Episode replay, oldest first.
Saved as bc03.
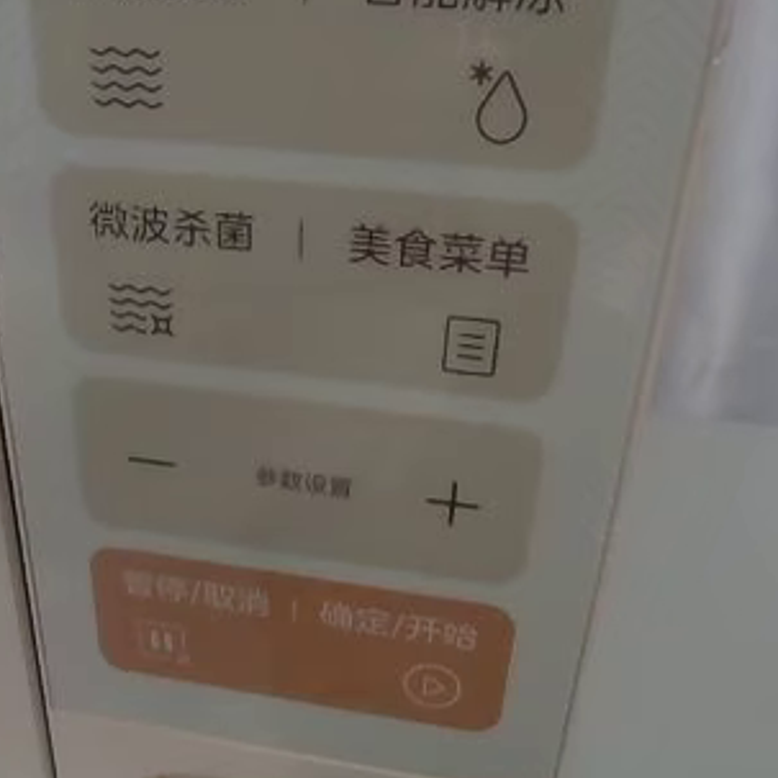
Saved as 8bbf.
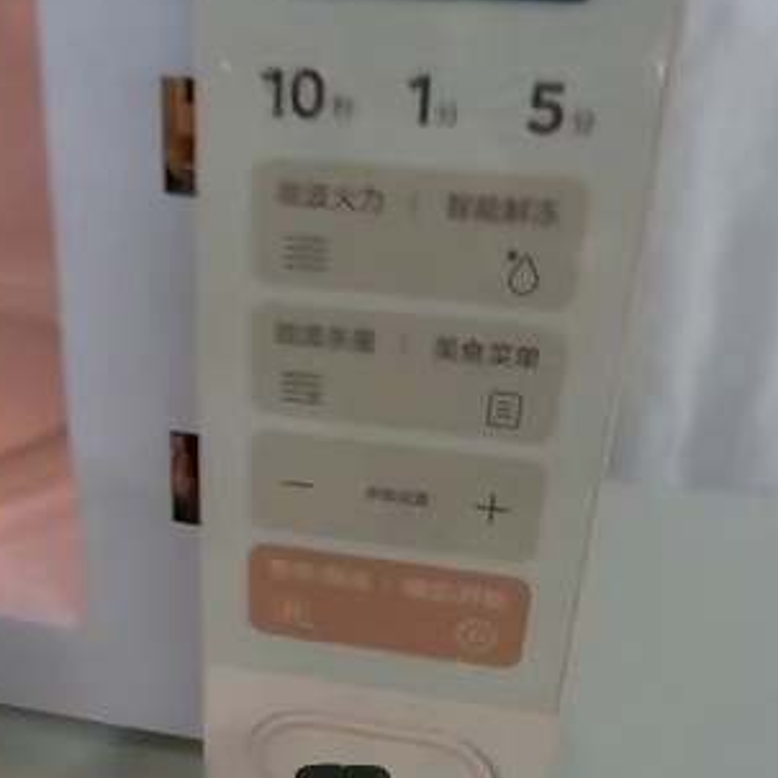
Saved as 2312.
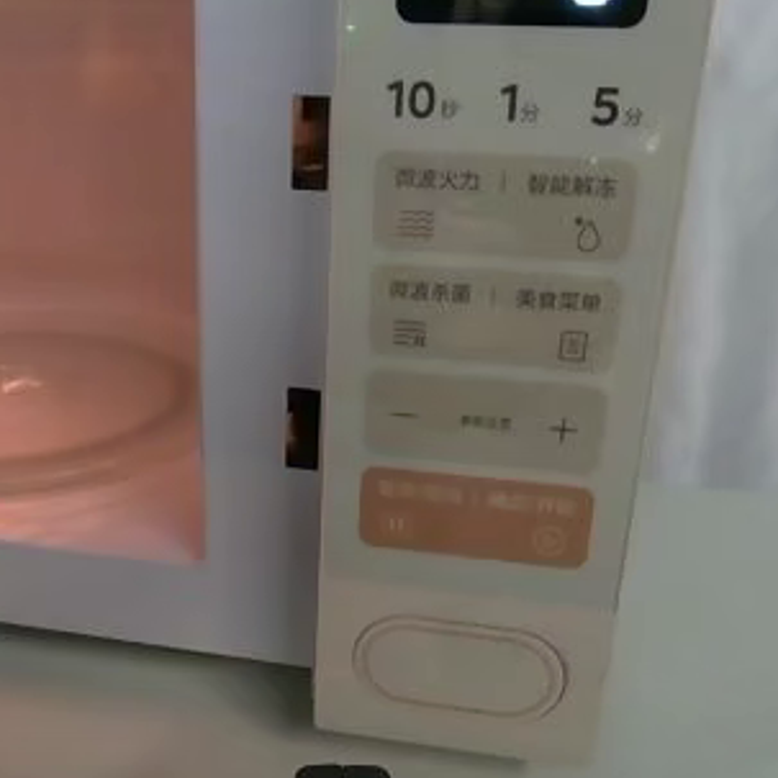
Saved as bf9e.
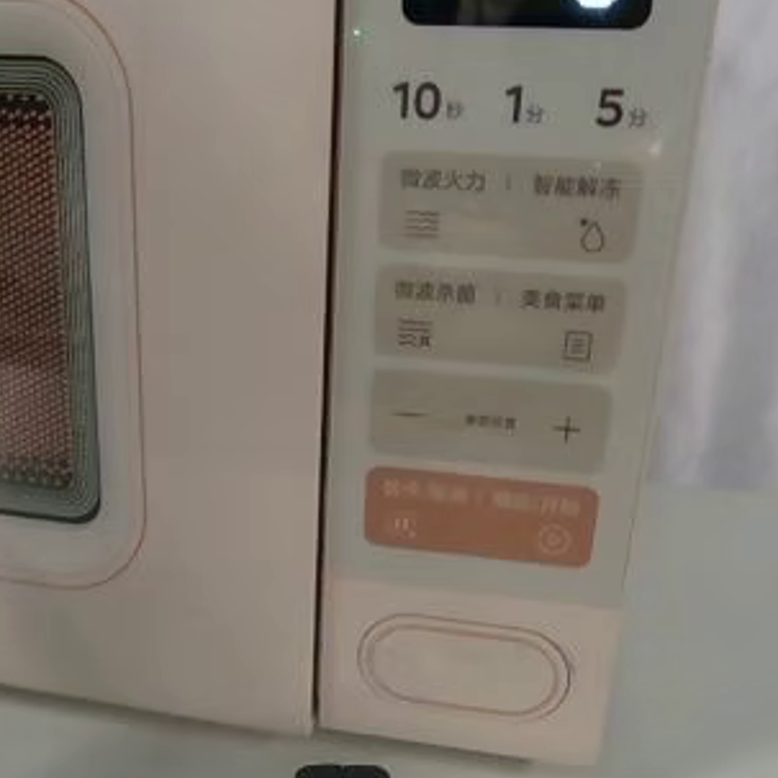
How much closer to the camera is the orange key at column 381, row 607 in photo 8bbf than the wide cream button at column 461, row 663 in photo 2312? 6.4 cm
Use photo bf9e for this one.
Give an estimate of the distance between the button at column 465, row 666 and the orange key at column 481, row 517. About 4.6 cm
